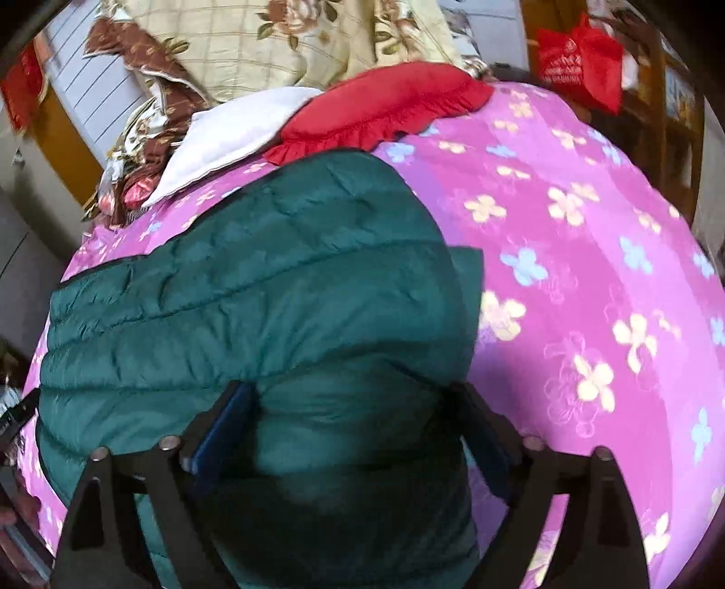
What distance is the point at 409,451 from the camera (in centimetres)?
9.1

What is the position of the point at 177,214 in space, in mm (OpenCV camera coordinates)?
(-325, -180, 428)

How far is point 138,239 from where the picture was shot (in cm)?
44.4

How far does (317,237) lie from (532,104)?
45.4 cm

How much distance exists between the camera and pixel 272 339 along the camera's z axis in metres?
0.12

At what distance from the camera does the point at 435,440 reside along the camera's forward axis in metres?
0.10

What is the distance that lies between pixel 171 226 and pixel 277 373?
17.30 inches

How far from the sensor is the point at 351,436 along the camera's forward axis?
0.09 m

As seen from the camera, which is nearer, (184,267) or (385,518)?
(385,518)

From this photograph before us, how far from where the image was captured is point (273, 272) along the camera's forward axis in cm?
13.3

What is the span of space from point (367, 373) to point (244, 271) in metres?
0.08

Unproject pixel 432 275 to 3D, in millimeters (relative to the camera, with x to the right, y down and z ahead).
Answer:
(37, -15, 119)

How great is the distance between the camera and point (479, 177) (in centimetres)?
23.8

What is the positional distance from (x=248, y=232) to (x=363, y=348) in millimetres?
98

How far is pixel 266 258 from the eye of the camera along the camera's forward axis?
135 millimetres

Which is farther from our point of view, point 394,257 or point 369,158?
point 369,158

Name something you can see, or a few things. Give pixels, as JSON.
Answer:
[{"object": "bedspread", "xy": [589, 253]}]

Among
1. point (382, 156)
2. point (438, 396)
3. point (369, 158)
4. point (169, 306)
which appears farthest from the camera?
point (382, 156)
